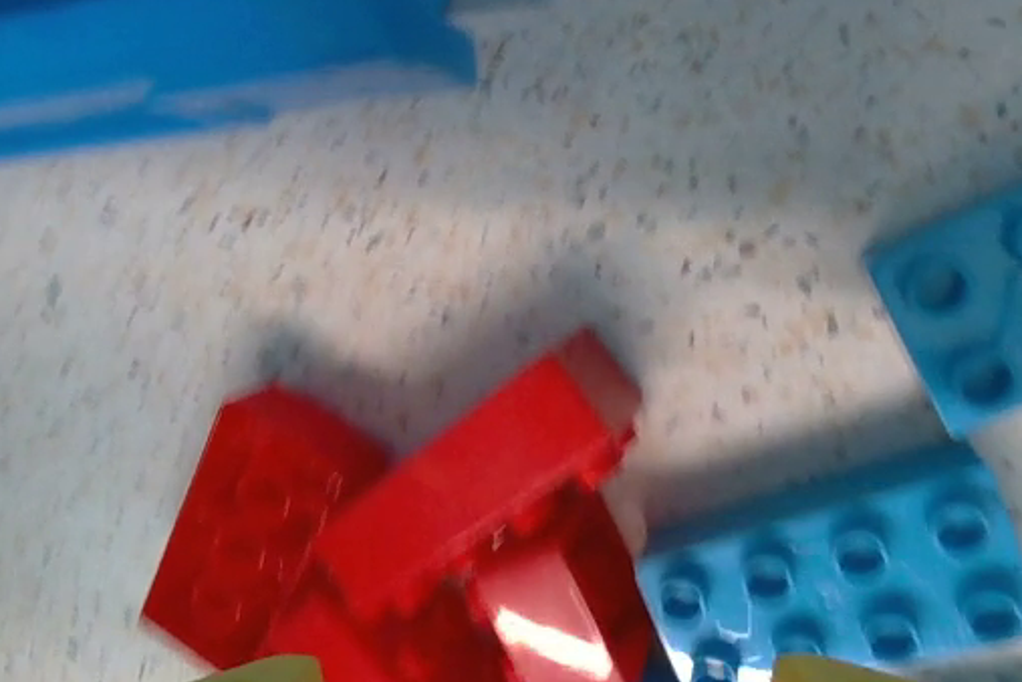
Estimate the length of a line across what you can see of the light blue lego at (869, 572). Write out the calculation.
Real size ~ 6.3 cm
Edges: (660, 635), (1014, 530)
Size in the image = sqrt((1014 - 660)**2 + (635 - 530)**2) = 369 px
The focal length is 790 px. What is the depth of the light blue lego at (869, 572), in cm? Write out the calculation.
Depth = focal length * real size / size in the image = 790 * 6.3 / 369 = 13.5 cm
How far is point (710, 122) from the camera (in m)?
0.144
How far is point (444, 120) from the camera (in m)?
0.159
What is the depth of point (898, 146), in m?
0.136
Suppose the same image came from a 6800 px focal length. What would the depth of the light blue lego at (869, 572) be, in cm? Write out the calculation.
Depth = focal length * real size / size in the image = 6800 * 6.3 / 369 = 116.1 cm
